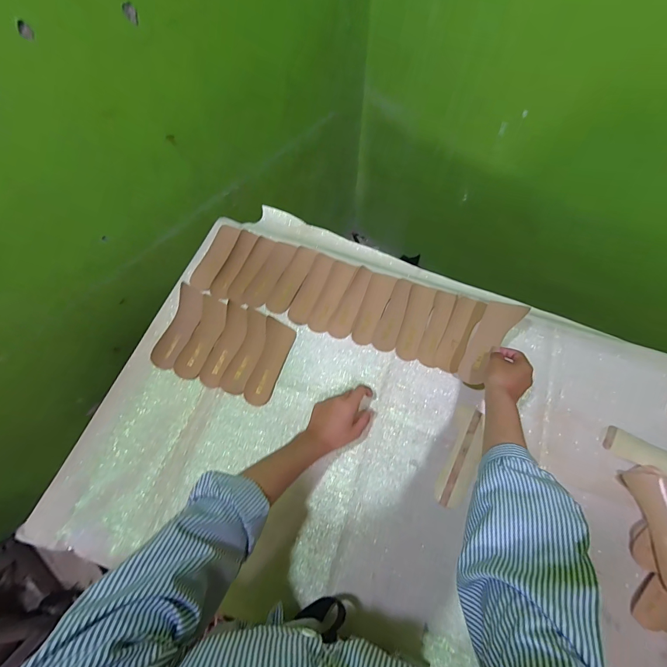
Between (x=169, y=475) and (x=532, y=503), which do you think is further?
(x=169, y=475)

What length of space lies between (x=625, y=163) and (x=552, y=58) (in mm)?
270

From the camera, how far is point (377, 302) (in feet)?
2.17

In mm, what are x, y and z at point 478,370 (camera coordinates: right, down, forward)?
(229, 59, 570)

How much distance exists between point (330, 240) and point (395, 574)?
58.6 cm

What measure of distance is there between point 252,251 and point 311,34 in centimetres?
53.3

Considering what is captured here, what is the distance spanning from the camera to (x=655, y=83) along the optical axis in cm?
68.0

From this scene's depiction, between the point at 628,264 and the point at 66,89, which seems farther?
the point at 628,264

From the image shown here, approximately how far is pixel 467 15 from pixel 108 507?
45.71 inches

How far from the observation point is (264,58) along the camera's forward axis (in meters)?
0.76

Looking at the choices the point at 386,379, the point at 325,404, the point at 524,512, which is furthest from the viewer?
the point at 386,379

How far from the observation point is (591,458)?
0.56 metres

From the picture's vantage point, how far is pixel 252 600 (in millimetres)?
481

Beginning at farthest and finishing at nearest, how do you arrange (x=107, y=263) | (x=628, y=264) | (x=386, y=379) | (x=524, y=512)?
(x=628, y=264)
(x=107, y=263)
(x=386, y=379)
(x=524, y=512)

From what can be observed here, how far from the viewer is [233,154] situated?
2.796 ft

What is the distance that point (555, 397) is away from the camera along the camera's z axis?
1.950 ft

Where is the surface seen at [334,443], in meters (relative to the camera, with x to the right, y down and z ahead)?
(0.001, 0.157, 0.515)

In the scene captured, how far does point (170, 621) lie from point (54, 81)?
2.324 feet

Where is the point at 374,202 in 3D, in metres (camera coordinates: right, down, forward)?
(0.160, -0.507, 1.398)

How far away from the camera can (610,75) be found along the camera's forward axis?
716 millimetres

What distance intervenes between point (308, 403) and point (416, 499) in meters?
0.22

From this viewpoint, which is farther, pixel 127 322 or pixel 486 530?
pixel 127 322

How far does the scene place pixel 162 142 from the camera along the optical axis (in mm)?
707
